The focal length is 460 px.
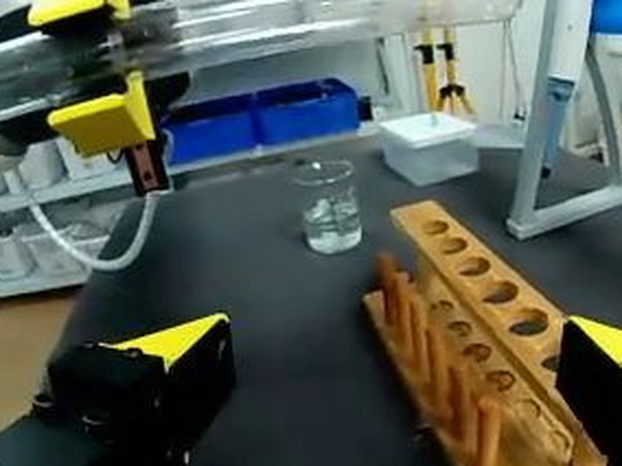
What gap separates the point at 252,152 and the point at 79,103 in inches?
69.92

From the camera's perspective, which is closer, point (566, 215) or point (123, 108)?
point (123, 108)

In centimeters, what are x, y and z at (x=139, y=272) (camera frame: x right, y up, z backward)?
(-20.8, -5.2, -52.9)

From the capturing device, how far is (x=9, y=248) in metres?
1.935

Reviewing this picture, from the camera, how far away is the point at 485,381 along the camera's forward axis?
0.265m

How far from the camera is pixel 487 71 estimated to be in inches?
95.11

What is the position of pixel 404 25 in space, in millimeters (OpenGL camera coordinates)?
(27, 62, -126)

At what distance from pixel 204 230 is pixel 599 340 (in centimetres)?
56.0

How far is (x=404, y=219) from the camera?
1.091ft

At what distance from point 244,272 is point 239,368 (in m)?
0.152

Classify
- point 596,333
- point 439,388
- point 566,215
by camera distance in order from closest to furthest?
point 596,333, point 439,388, point 566,215

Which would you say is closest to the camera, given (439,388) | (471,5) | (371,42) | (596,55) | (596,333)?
(596,333)

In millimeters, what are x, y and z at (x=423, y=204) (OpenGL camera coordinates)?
(86, 21, -346)

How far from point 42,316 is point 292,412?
2.086 metres

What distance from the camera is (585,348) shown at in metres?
0.089

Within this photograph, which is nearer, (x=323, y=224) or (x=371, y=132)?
(x=323, y=224)

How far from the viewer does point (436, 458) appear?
238 millimetres

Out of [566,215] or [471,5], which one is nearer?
[471,5]

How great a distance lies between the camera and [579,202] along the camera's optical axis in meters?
0.437

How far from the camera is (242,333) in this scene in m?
0.391

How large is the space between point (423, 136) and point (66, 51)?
1.765 ft

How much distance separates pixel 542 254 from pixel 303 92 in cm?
198.8

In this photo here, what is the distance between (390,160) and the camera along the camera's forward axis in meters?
0.675
